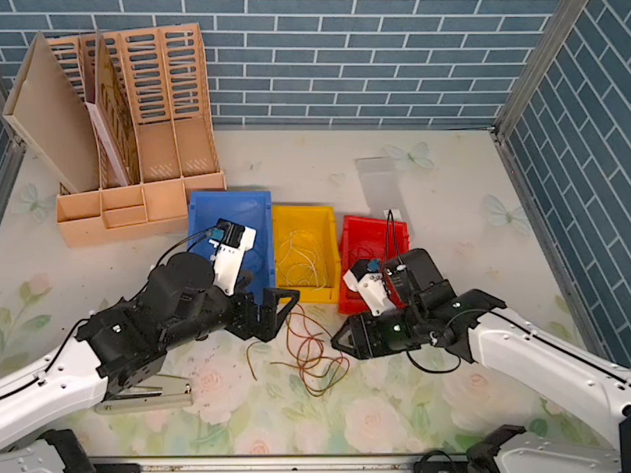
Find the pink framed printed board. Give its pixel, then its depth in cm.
(107, 112), 90.6 cm
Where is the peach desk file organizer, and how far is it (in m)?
(159, 77), 1.119 m
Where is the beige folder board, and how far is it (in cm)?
(44, 100), 99.0 cm
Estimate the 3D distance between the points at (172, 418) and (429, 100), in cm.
89.0
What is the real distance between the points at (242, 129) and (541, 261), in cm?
70.6
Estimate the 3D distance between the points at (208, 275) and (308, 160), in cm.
64.7
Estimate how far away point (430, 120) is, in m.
1.272
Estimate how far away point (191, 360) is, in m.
0.880
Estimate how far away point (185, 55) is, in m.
1.098
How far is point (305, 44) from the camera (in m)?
1.092
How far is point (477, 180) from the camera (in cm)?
115.2
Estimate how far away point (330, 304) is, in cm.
93.9
